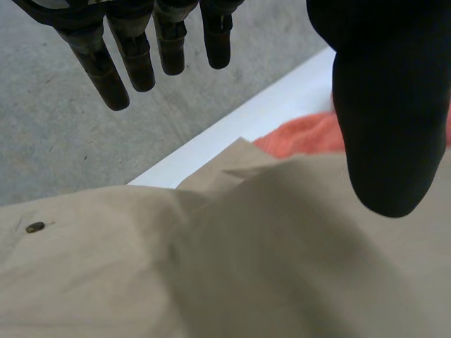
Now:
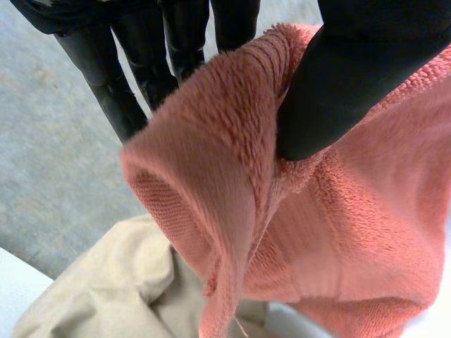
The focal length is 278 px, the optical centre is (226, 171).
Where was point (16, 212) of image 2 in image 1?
out of view
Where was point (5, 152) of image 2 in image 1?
out of view
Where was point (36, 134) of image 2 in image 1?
out of view
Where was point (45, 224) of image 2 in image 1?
out of view
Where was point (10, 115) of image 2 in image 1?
out of view
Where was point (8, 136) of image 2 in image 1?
out of view
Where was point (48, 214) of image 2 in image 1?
out of view
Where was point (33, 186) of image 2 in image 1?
out of view
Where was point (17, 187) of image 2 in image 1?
out of view
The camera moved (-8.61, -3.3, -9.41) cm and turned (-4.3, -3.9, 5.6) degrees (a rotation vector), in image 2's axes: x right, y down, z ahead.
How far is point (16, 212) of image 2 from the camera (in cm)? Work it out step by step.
Match in image 1: out of view, so can't triangulate
Depth by eye ~ 59.7 cm
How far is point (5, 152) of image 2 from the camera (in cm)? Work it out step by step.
Match in image 1: out of view, so can't triangulate
Depth by eye ~ 56.4 cm
